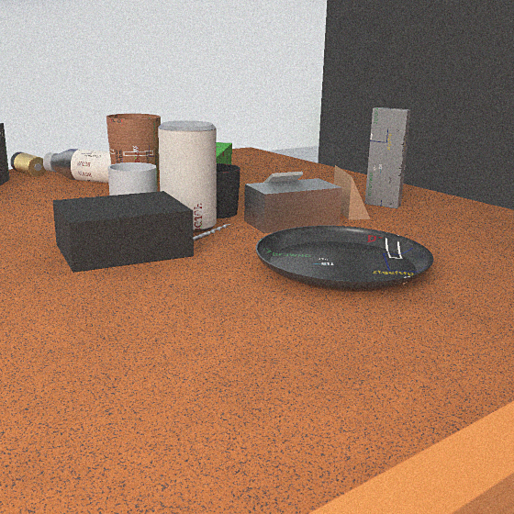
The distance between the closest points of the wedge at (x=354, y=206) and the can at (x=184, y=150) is 6.8 inches.
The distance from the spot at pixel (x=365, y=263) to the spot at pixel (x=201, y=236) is 7.5 inches.
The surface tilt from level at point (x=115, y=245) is 90°.
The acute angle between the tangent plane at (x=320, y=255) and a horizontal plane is 0°.
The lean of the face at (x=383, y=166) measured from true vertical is 0°.
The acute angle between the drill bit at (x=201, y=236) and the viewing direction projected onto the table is 31°.
